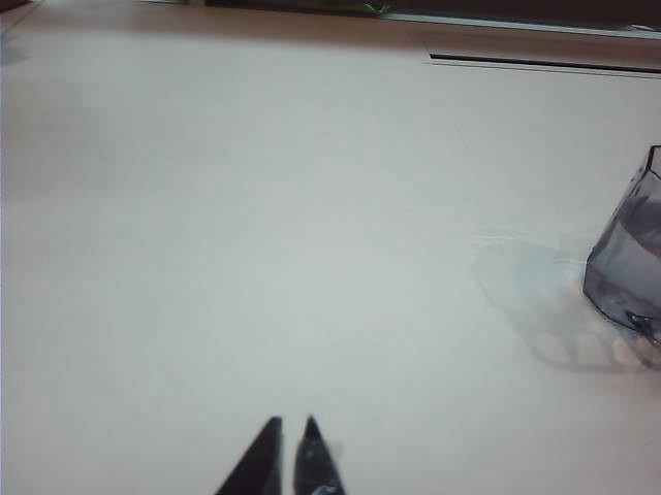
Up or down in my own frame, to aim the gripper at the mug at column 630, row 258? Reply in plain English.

Go down.

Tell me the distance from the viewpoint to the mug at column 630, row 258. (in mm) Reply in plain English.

285 mm or so.

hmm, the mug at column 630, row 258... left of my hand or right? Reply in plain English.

Going by the photo, right.

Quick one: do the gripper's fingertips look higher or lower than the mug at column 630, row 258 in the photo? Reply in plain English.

In the photo, the gripper's fingertips appear lower than the mug at column 630, row 258.

